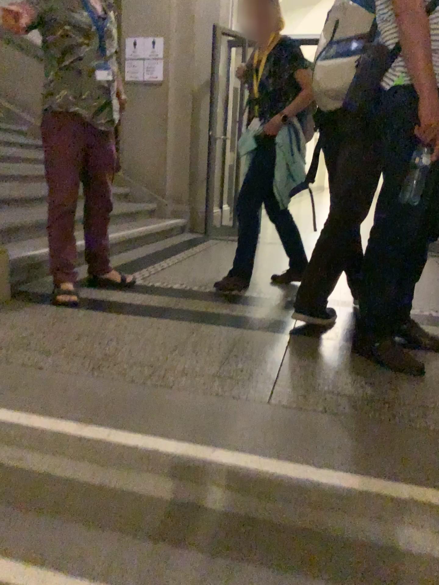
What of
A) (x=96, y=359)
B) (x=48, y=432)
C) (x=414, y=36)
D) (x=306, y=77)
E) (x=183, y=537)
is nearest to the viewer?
(x=183, y=537)

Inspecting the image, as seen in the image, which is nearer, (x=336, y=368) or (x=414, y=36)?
(x=414, y=36)

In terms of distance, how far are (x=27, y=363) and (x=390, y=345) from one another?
1.33 m

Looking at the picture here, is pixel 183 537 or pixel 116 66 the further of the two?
pixel 116 66

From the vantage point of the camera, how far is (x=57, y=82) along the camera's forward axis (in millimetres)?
2322

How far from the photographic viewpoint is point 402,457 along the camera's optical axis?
1201 millimetres

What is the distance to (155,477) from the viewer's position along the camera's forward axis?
1277 millimetres

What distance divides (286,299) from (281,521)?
61.2 inches

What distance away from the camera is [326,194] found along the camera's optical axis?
2.76 metres

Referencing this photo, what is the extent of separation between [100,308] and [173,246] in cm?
194

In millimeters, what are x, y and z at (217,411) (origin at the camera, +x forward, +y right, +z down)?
(1383, -4, 355)

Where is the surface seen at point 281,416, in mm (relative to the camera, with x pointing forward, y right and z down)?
(1368, 175, 364)

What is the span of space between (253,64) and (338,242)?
1.28 m

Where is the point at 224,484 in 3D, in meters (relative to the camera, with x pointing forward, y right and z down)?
(1.17, 0.01, 0.47)

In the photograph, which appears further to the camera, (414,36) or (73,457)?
(414,36)

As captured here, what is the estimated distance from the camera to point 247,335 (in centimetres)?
203

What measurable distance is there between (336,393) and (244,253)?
1487mm

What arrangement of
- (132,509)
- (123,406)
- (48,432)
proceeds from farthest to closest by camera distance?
(123,406) → (48,432) → (132,509)

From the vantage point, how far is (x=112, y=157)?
2709 mm

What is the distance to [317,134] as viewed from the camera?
262 centimetres

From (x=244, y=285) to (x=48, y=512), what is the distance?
1867mm

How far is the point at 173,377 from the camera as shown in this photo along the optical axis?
160 cm

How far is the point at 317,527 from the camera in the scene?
3.76ft
